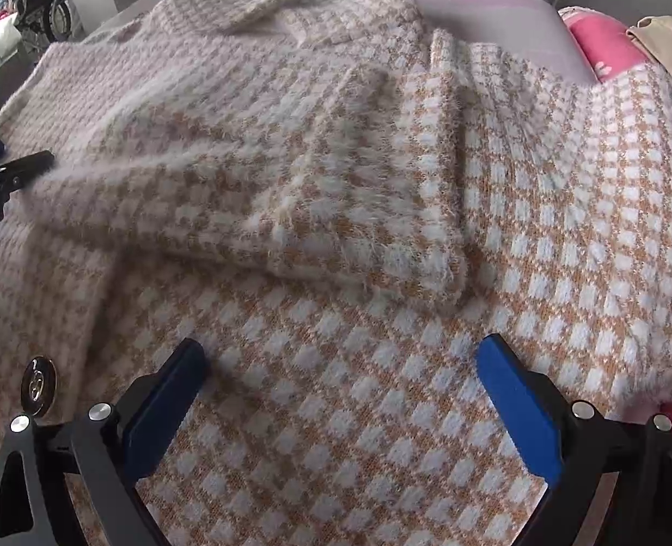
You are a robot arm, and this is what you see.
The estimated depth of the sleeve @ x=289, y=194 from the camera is ten centimetres.
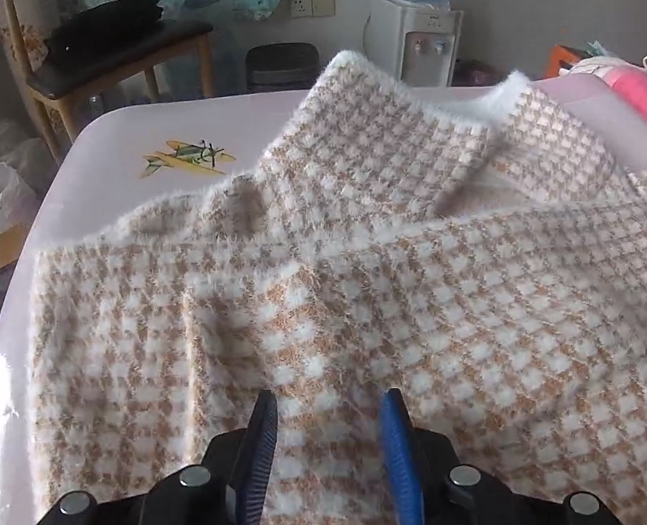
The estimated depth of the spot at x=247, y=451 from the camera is eight centimetres.
